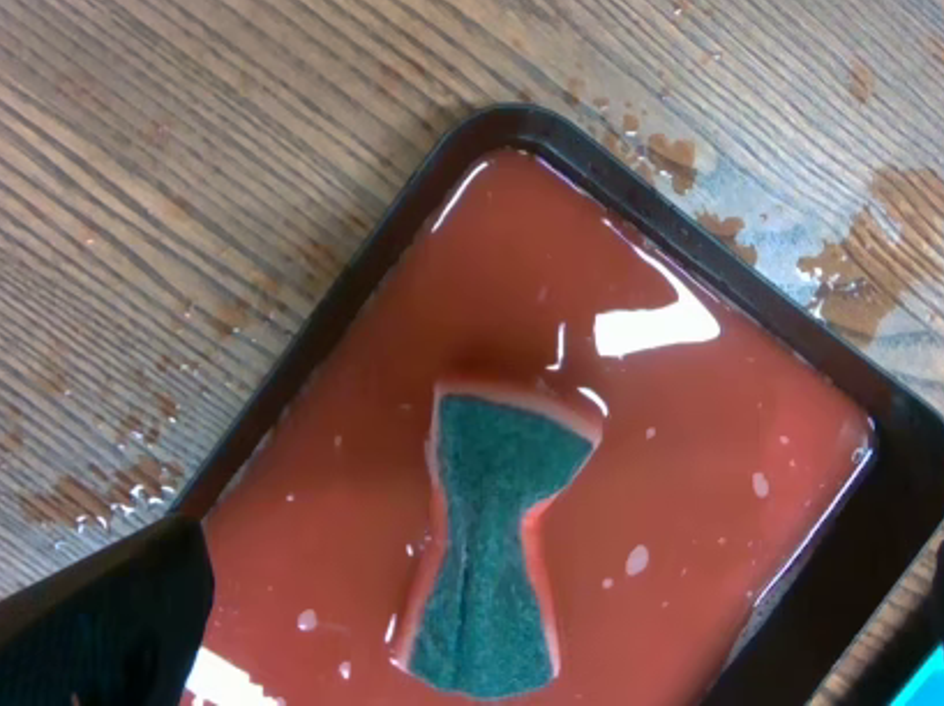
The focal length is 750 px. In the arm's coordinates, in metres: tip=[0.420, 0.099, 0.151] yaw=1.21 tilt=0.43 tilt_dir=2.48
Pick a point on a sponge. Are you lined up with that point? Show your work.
Sponge: pixel (513, 441)
Going straight down, the gripper lands at: (509, 371)
Error right in the picture ≈ 0.000 m
Error up in the picture ≈ -0.016 m
Picture right, in the arm's axes = (cos(yaw), sin(yaw)) = (cos(1.21), sin(1.21)) = (0.353, 0.936)
Picture up, in the arm's axes = (-sin(yaw), cos(yaw)) = (-0.936, 0.353)
Move = error right · picture right + error up · picture up = 0.000 · (0.353, 0.936) + (-0.016) · (-0.936, 0.353) = (0.015, -0.006) m
New position = tip + move = (0.420, 0.099) + (0.015, -0.006) = (0.435, 0.093) m
Length of the move = √(0.015² + (-0.006)²) = 0.016 m
Lined up (within 0.02 m)? 0.016 < 0.02, so yes
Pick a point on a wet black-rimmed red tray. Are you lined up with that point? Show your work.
Wet black-rimmed red tray: pixel (878, 531)
Going straight down, the gripper lands at: (509, 371)
Error right in the picture ≈ 0.123 m
Error up in the picture ≈ -0.054 m
Picture right, in the arm's axes = (cos(yaw), sin(yaw)) = (cos(1.21), sin(1.21)) = (0.353, 0.936)
Picture up, in the arm's axes = (-sin(yaw), cos(yaw)) = (-0.936, 0.353)
Move = error right · picture right + error up · picture up = 0.123 · (0.353, 0.936) + (-0.054) · (-0.936, 0.353) = (0.094, 0.096) m
New position = tip + move = (0.420, 0.099) + (0.094, 0.096) = (0.514, 0.195) m
Length of the move = √(0.094² + 0.096²) = 0.134 m
Lined up (within 0.02 m)? 0.134 ≥ 0.02, so no
